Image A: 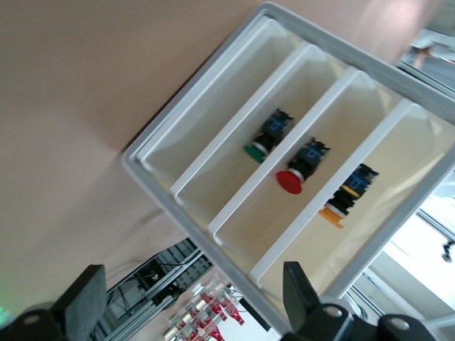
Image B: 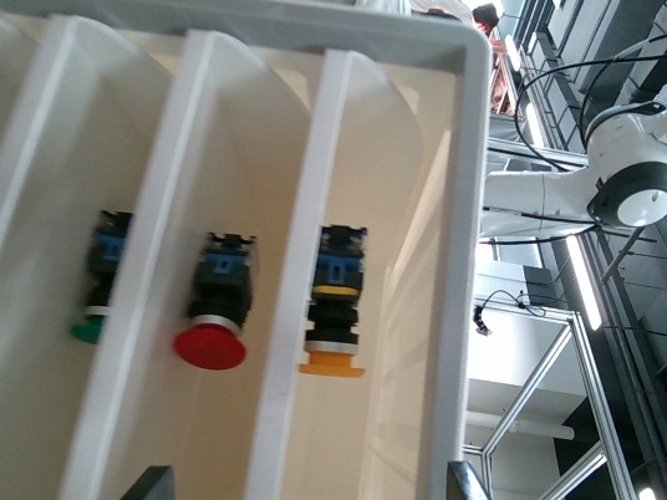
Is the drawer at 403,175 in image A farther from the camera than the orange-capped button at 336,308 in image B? yes
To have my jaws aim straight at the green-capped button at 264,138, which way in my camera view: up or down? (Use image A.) up
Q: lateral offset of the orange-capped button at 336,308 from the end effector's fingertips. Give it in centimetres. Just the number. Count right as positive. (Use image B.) 0.7
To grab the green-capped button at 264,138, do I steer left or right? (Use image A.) right
